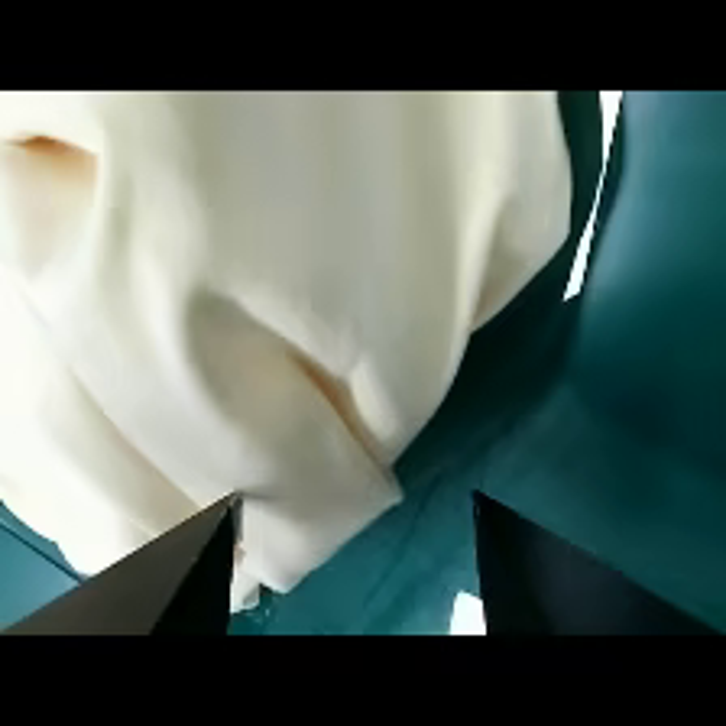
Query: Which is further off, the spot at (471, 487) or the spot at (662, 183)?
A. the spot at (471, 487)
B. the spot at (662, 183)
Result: A.
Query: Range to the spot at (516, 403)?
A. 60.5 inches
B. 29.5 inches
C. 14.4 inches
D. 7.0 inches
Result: D.
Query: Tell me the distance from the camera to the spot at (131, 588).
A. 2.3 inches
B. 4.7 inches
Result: B.
